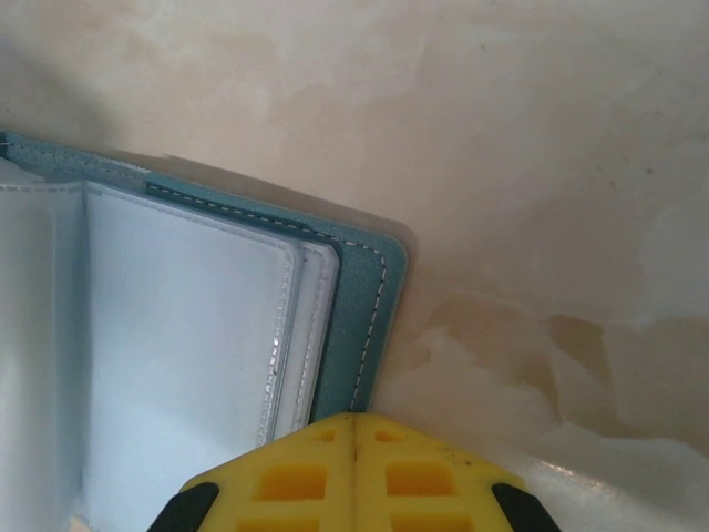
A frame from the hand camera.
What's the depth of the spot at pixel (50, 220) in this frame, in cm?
9.5
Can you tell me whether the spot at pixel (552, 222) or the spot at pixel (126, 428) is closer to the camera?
spot at pixel (552, 222)
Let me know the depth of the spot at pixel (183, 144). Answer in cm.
9.3
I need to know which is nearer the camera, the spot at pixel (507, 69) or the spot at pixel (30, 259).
spot at pixel (507, 69)
